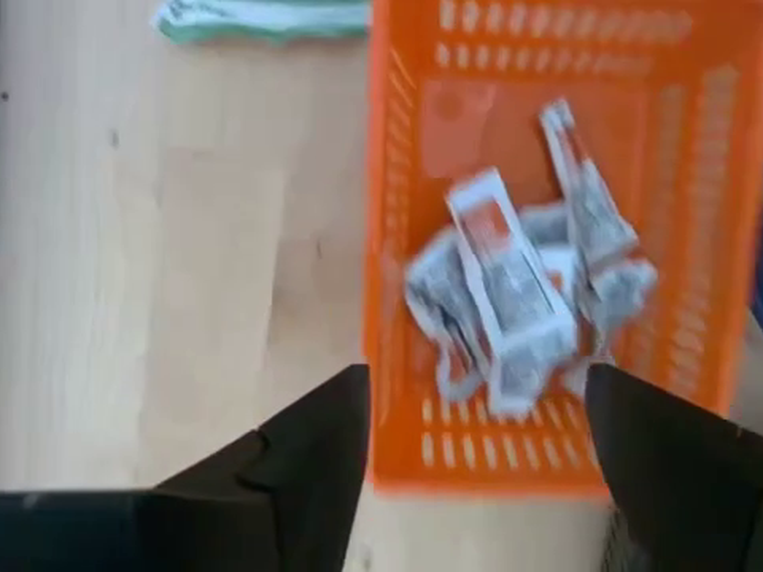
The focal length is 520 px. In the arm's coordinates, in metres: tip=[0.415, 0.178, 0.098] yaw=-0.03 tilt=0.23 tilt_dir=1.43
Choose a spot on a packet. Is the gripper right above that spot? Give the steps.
Packet: pixel (528, 324)
Where the gripper would land: (450, 315)
Error right in the image ≈ 0.028 m
Error up in the image ≈ -0.003 m
Image right, in the arm's axes = (cos(yaw), sin(yaw)) = (cos(-0.03), sin(-0.03)) = (1.000, -0.030)
Image up, in the arm's axes = (-sin(yaw), cos(yaw)) = (0.030, 1.000)
Move = error right · image right + error up · image up = 0.028 · (1.000, -0.030) + (-0.003) · (0.030, 1.000) = (0.028, -0.004) m
Target = tip + move = (0.415, 0.178) + (0.028, -0.004) = (0.443, 0.174) m
Distance to move = √(0.028² + (-0.004)²) = 0.028 m
Lined up (within 0.02 m)? 0.028 ≥ 0.02, so no
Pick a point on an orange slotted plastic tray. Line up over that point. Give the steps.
Orange slotted plastic tray: pixel (658, 65)
Where the gripper would land: (450, 315)
Error right in the image ≈ 0.074 m
Error up in the image ≈ 0.089 m
Image right, in the arm's axes = (cos(yaw), sin(yaw)) = (cos(-0.03), sin(-0.03)) = (1.000, -0.030)
Image up, in the arm's axes = (-sin(yaw), cos(yaw)) = (0.030, 1.000)
Move = error right · image right + error up · image up = 0.074 · (1.000, -0.030) + 0.089 · (0.030, 1.000) = (0.077, 0.087) m
Target = tip + move = (0.415, 0.178) + (0.077, 0.087) = (0.492, 0.265) m
Distance to move = √(0.077² + 0.087²) = 0.116 m
Already lined up (within 0.02 m)? 0.116 ≥ 0.02, so no
